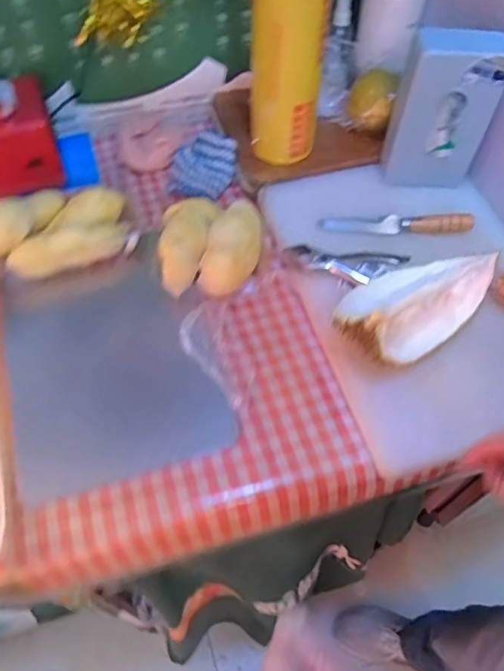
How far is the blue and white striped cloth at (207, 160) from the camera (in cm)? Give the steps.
Edges: (210, 128), (211, 200)
Real size across the view: about 10.5 cm
Size in the image = sqrt((211 - 210)^2 + (200 - 128)^2) = 72 px
Focal length: about 540 px
Distance = focal length * real size / size in the image = 540 * 10.5 / 72 = 78.8 cm
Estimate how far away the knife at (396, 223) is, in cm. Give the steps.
Edges: (319, 226), (474, 224)
Real size across the view: about 20.8 cm
Size in the image = sqrt((474 - 319)^2 + (226 - 224)^2) = 155 px
Distance = focal length * real size / size in the image = 540 * 20.8 / 155 = 72.5 cm
